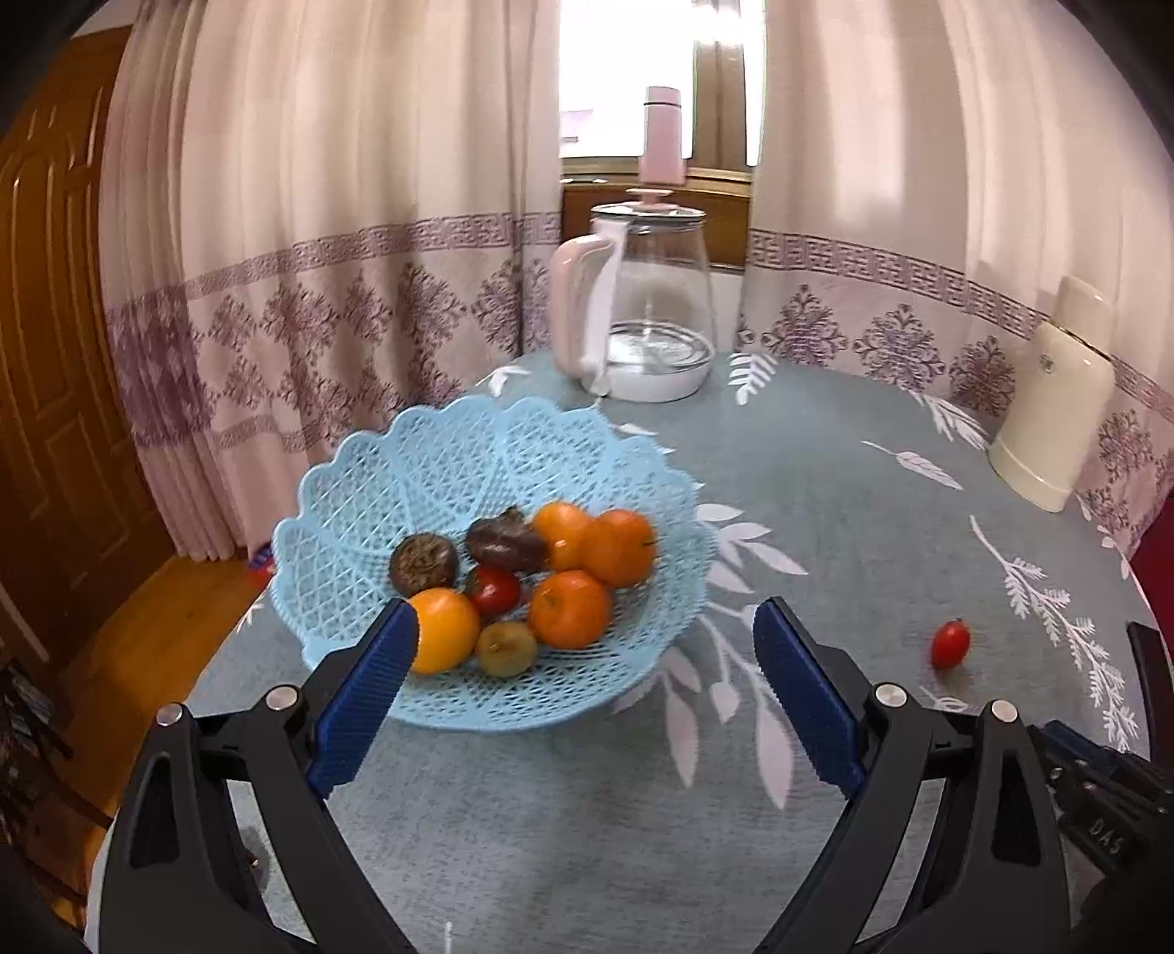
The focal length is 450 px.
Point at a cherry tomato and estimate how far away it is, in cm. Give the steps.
Position in the image: (495, 591)
Edges: (476, 566), (508, 610)
Apparent size = √((508 - 476)² + (610 - 566)²) = 54 px
True size ≈ 2.6 cm
Depth = focal length · true size / apparent size = 450 · 2.6 / 54 = 21.7 cm
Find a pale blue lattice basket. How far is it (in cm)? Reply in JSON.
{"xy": [446, 468], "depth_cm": 28.6}
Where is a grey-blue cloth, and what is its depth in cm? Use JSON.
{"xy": [666, 820], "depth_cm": 14.0}
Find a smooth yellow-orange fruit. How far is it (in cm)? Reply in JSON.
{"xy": [446, 617], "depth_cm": 18.5}
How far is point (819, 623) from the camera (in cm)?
22.0
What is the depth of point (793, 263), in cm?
48.9
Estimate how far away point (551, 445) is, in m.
0.295
